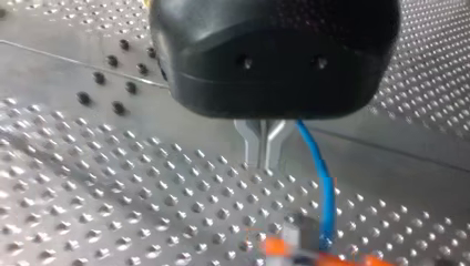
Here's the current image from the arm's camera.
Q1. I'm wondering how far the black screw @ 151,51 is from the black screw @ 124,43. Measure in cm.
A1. 2.8 cm.

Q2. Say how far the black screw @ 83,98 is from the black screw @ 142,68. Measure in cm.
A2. 6.8 cm.

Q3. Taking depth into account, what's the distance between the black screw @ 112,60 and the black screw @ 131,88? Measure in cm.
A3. 4.2 cm.

